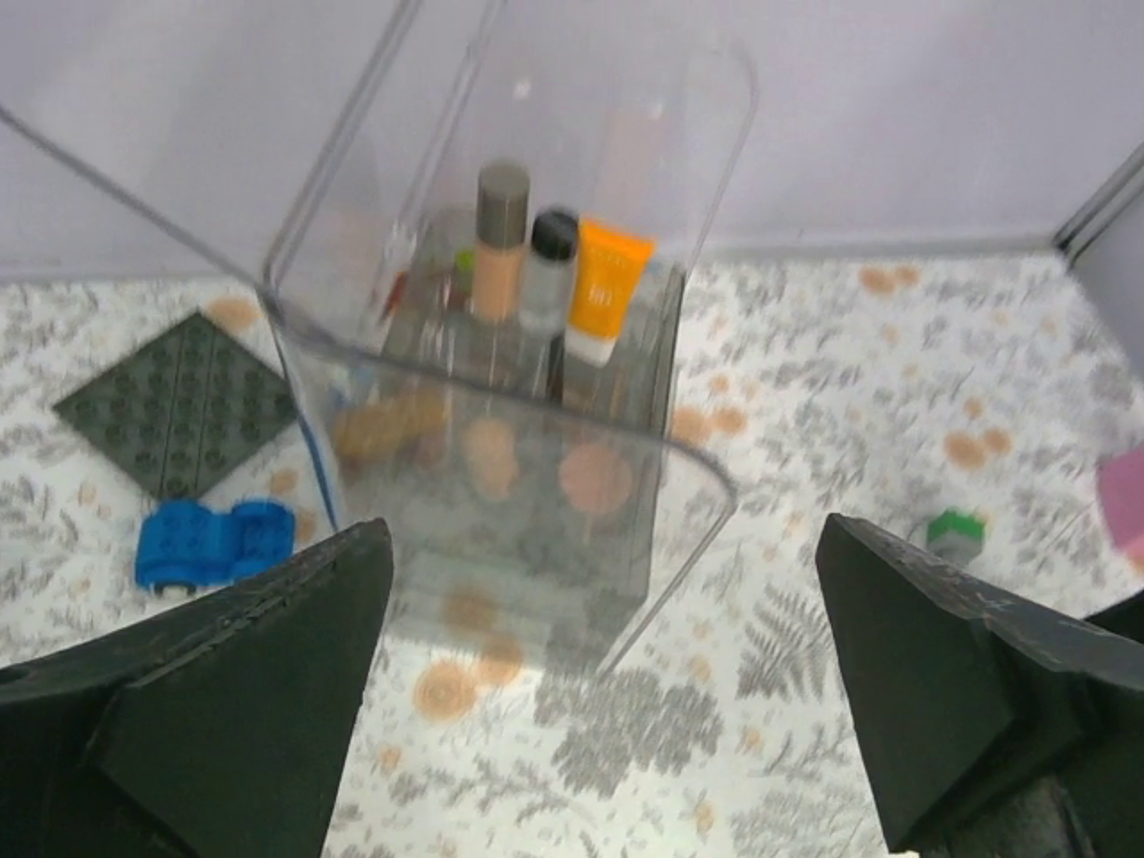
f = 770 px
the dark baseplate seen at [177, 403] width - 13 centimeters
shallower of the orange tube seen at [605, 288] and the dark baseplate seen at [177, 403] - the orange tube
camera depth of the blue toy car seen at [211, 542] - 50 centimeters
